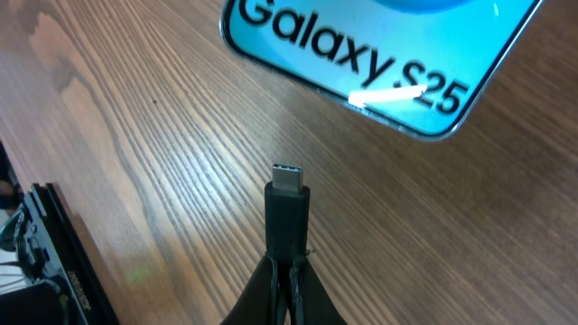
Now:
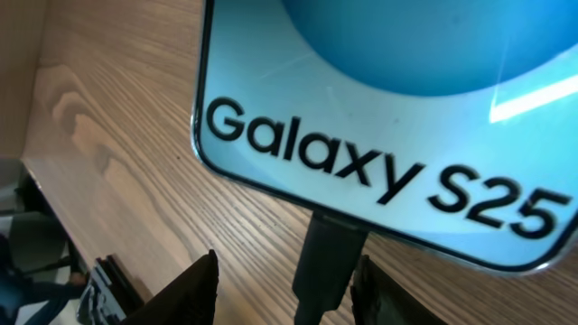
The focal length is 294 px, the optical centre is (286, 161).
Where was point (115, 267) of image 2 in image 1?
[53, 196]
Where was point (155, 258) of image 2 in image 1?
[103, 201]
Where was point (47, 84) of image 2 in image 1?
out of view
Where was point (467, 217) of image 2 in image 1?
moved
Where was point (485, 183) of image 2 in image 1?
moved
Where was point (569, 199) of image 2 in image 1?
moved
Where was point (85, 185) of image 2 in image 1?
[35, 98]
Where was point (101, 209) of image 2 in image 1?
[50, 131]
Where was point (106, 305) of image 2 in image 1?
[35, 236]
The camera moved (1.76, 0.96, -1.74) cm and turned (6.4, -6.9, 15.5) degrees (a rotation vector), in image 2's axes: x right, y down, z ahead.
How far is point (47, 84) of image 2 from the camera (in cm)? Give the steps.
Match in image 1: out of view, so can't triangulate
Estimated depth ≈ 51.7 cm
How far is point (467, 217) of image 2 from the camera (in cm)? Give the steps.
Match in image 1: it moved, so can't triangulate
Estimated depth ≈ 5.0 cm
